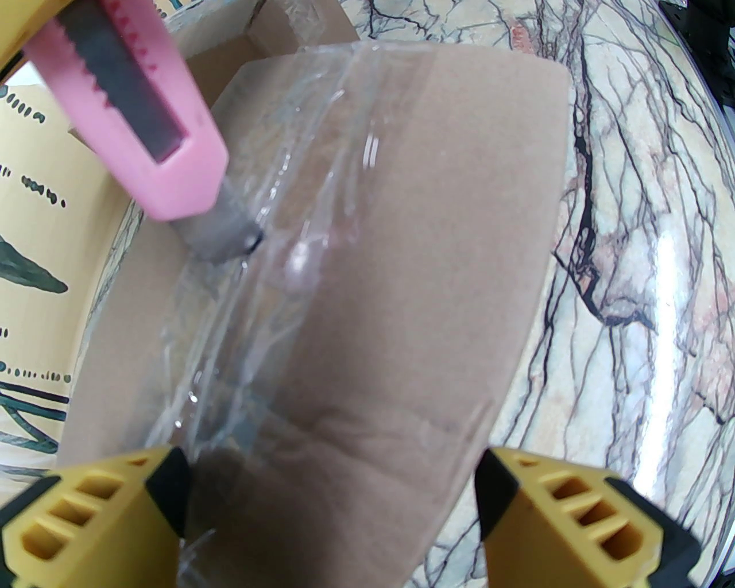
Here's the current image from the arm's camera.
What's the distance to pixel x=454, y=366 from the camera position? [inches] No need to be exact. Relative to the camera, pixel x=454, y=366 sits at a depth of 3 in.
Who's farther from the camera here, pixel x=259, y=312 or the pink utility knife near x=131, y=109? Comparing how far pixel x=259, y=312 and the pink utility knife near x=131, y=109 are from the camera, the farther is pixel x=259, y=312.
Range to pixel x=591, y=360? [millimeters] In this image, the depth of pixel x=591, y=360 is roughly 185 mm.
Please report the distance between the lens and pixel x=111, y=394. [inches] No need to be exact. Pixel x=111, y=394 sits 4 in from the camera.
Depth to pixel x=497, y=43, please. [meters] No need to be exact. The camera is separated from pixel x=497, y=43 by 0.30 m.
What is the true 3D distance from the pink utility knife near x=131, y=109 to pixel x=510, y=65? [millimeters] From the pink utility knife near x=131, y=109 to pixel x=510, y=65 it is 100 mm.
